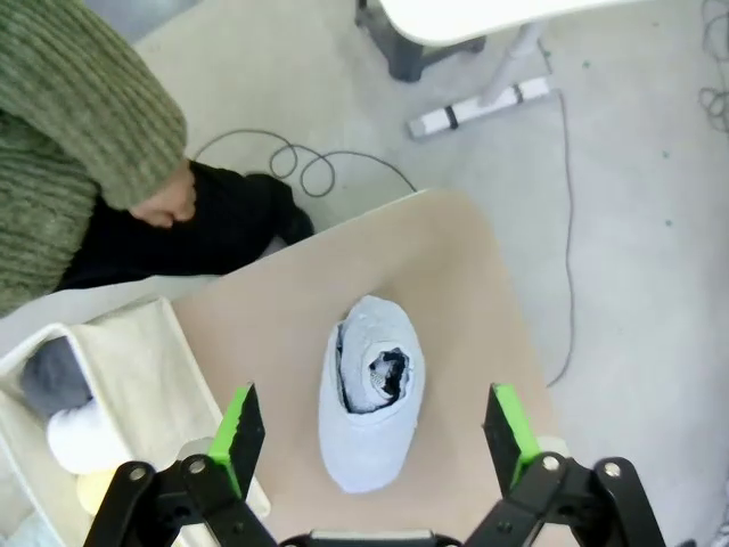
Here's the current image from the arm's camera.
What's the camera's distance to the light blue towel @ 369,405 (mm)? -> It's roughly 203 millimeters from the lens.
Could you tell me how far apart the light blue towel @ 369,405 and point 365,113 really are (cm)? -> Close to 120.2 centimeters.
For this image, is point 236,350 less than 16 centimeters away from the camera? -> nope
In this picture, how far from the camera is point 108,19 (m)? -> 1.303 meters, roughly.
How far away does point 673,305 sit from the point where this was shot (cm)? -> Approximately 118.9 centimeters.
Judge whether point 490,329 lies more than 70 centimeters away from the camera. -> nope
